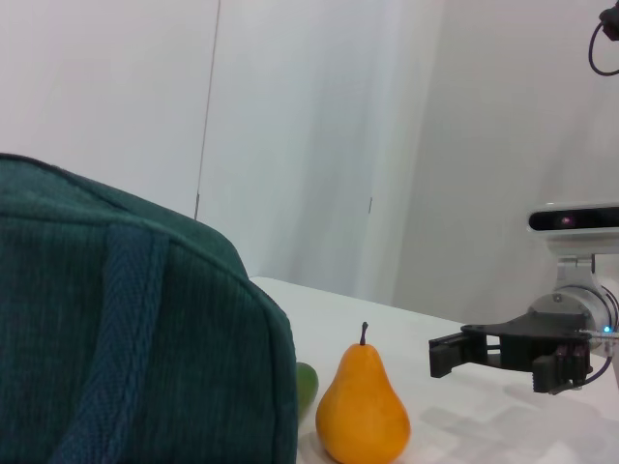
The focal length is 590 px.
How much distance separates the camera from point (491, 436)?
53.3 cm

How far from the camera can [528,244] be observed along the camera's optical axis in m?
1.542

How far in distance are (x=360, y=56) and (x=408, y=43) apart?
264 mm

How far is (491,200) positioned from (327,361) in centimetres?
104.5

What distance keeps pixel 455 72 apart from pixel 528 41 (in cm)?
18.8

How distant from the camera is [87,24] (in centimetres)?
60.0

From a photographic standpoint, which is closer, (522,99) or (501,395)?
(501,395)

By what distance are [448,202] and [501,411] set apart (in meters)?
1.042

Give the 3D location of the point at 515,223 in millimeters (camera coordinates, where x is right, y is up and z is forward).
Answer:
(554, 29, 1544)

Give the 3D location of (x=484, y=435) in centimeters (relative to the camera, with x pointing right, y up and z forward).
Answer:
(16.2, -18.0, 53.3)

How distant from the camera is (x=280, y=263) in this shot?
3.511 feet

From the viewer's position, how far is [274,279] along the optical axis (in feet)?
3.220

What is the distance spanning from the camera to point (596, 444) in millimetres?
548

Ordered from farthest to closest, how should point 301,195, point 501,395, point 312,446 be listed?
1. point 301,195
2. point 501,395
3. point 312,446

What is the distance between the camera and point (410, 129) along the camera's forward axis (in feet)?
5.034

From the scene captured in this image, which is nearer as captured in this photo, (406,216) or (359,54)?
(359,54)

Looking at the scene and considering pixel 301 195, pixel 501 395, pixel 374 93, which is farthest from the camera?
pixel 374 93

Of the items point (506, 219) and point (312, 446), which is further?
point (506, 219)

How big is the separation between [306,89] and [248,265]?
321 mm

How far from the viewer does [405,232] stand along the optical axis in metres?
1.627

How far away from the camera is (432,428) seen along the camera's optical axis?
529mm

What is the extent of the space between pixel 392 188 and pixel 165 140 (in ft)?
2.818

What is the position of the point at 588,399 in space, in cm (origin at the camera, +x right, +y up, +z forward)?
(31.9, -18.5, 66.7)
